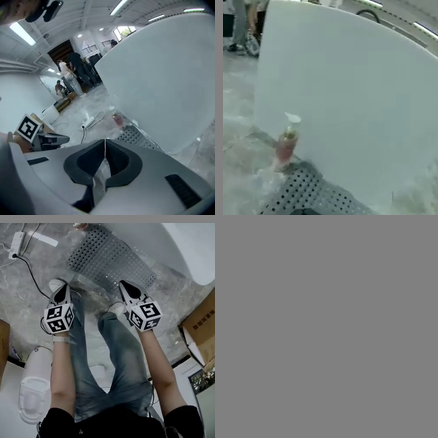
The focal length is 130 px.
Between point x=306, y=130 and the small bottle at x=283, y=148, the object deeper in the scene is point x=306, y=130.
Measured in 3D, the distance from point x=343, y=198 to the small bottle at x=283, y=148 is thirteen inches.
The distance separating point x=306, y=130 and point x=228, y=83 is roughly thirty-five inches.
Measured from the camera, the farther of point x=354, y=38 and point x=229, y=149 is point x=229, y=149.
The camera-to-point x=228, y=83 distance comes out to thirty-six inches.
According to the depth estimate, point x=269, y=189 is fifteen inches from the camera.
